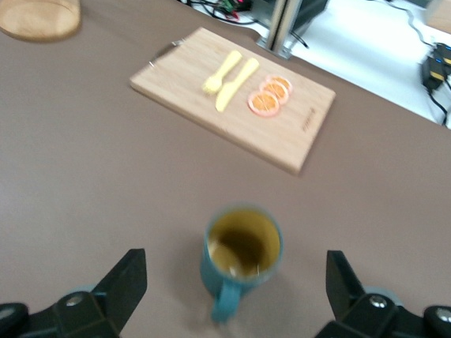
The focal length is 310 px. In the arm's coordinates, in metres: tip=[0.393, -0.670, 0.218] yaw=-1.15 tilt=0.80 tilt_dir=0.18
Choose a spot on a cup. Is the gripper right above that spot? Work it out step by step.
Cup: at (242, 242)
Going straight down, the gripper lands at: (199, 335)
Gap right in the picture ≈ 0.041 m
Gap up in the picture ≈ 0.098 m
Picture right, in the arm's axes = (cos(yaw), sin(yaw)) = (cos(-1.15), sin(-1.15)) = (0.408, -0.913)
Picture up, in the arm's axes = (-sin(yaw), cos(yaw)) = (0.913, 0.408)
Move = gap right × picture right + gap up × picture up = 0.041 × (0.408, -0.913) + 0.098 × (0.913, 0.408) = (0.106, 0.003) m
Target = tip + move = (0.393, -0.670) + (0.106, 0.003) = (0.499, -0.667) m
Length of the move = √(0.106² + 0.003²) = 0.106 m
Lined up (within 0.02 m)? 0.106 ≥ 0.02, so no
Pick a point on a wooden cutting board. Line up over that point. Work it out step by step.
Wooden cutting board: at (281, 138)
Going straight down, the gripper lands at: (199, 335)
Gap right in the picture ≈ 0.110 m
Gap up in the picture ≈ 0.294 m
Picture right, in the arm's axes = (cos(yaw), sin(yaw)) = (cos(-1.15), sin(-1.15)) = (0.408, -0.913)
Picture up, in the arm's axes = (-sin(yaw), cos(yaw)) = (0.913, 0.408)
Move = gap right × picture right + gap up × picture up = 0.110 × (0.408, -0.913) + 0.294 × (0.913, 0.408) = (0.313, 0.020) m
Target = tip + move = (0.393, -0.670) + (0.313, 0.020) = (0.706, -0.650) m
Length of the move = √(0.313² + 0.020²) = 0.314 m
Lined up before moving (within 0.02 m)? 0.314 ≥ 0.02, so no
